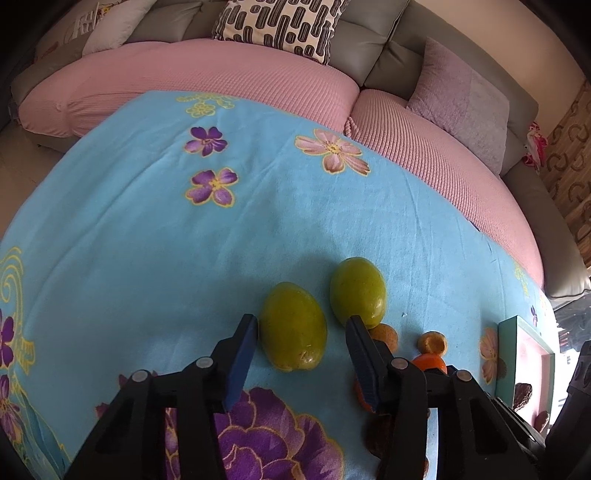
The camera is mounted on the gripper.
I'd like to know which is nearer the camera: the pink-covered sofa at (259,85) or the blue flowered cloth at (259,229).
=> blue flowered cloth
whether the surface at (429,232) is farther from the viewer than the surface at (280,281)
Write 1 for yes and 0 for no.
=> 1
What's the depth to the surface at (283,97), in mm? Number only.
=> 304
Can you tell how far the surface at (226,100) is from the camera, in mm? Number only.
=> 225
How far apart are the surface at (429,232) and the pink-covered sofa at (259,85) in real space, point to point, in mm? Number only.
=> 352
Taking depth into account, what's the distance between the surface at (299,216) and the blue flowered cloth at (259,229), in mm? Number only.
=> 35
Please tell me the depth of the surface at (286,156) as seen from the camera. Give it in mm. Number only.
=> 203
Which has more distance from the camera: the surface at (214,332) or the surface at (299,216)?
=> surface at (299,216)
